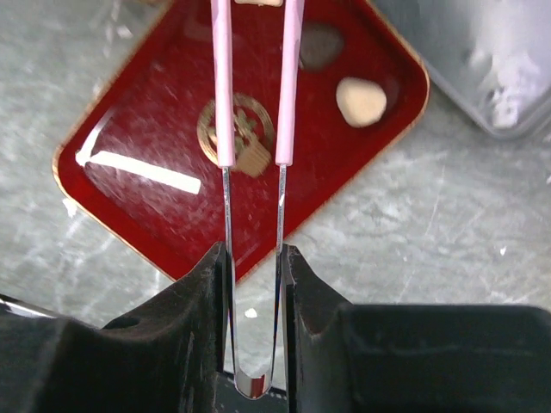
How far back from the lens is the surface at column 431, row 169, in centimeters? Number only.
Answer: 28.3
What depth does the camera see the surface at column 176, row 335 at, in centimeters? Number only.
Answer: 6.5
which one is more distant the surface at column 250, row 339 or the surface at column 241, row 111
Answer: surface at column 250, row 339
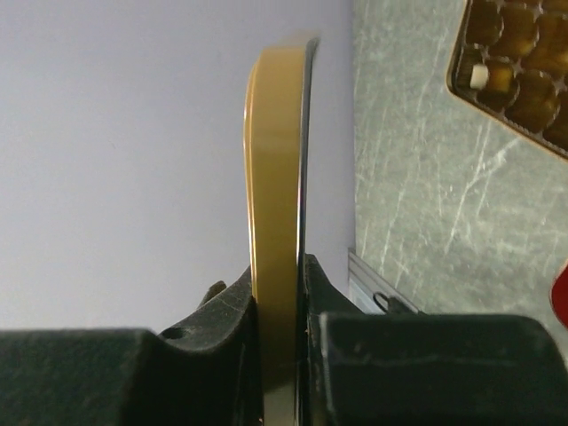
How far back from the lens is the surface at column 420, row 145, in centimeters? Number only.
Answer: 55.0
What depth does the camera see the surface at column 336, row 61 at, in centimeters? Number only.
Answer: 74.6
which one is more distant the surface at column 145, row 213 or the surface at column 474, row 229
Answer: surface at column 145, row 213
